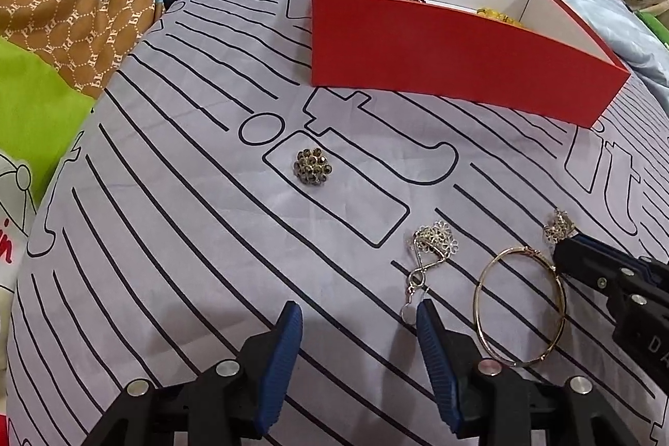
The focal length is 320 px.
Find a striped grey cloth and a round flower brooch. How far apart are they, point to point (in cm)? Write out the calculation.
Striped grey cloth: pixel (177, 251), depth ≈ 13.0 cm
Round flower brooch: pixel (312, 165), depth ≈ 14.7 cm
Offset across the image ≈ 7.4 cm
Depth offset = 14.7 − 13.0 = 1.7 cm
Total distance = √(offset across the image² + depth offset²) = √(7.4² + 1.7²) = 7.6 cm
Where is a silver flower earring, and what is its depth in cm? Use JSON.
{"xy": [432, 245], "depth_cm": 14.6}
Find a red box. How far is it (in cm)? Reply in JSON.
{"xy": [456, 60], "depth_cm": 16.5}
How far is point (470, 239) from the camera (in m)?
0.15
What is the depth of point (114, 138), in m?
0.15
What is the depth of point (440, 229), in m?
0.15
